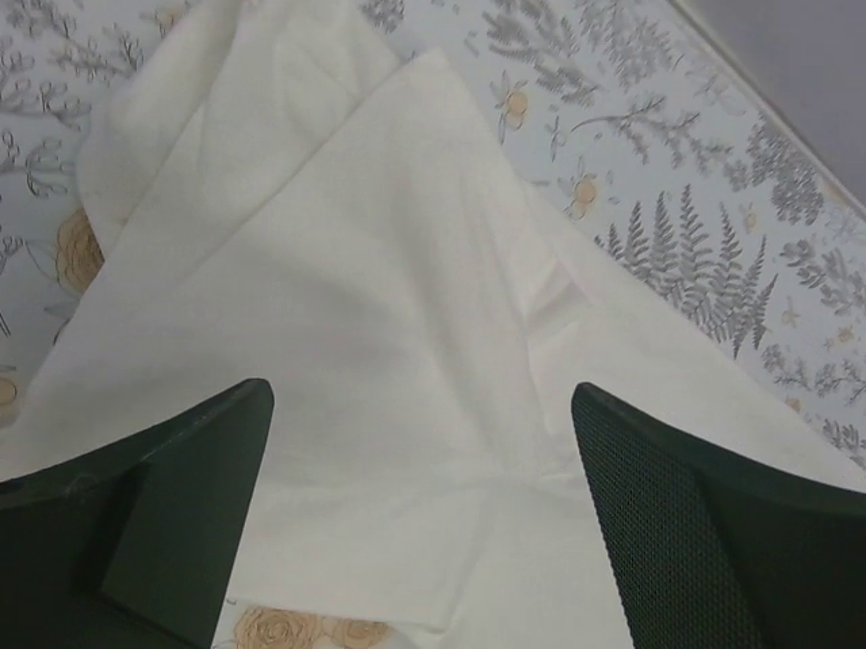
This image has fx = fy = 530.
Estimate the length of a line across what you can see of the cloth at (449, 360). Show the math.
Actual span ≈ 22.9 cm
Opposite edges: (324, 613), (535, 190)
Span in pixels = √((535 - 324)² + (613 - 190)²) = 473 px
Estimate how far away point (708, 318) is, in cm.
31.8
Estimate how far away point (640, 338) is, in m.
0.30
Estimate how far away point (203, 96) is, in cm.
20.7
